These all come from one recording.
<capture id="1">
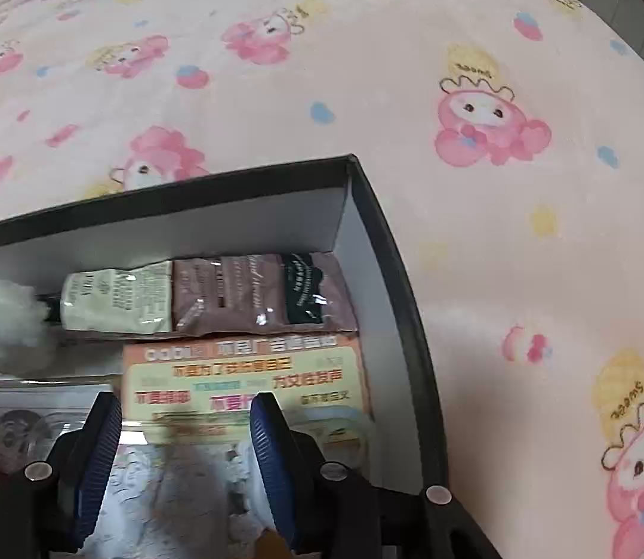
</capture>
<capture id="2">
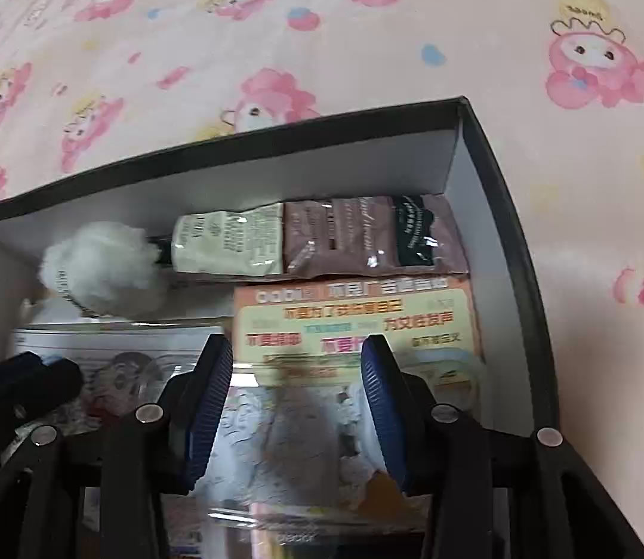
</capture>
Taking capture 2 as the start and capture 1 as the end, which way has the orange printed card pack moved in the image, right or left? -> left
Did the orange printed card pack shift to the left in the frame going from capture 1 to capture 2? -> no
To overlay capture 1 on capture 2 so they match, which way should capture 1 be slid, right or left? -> right
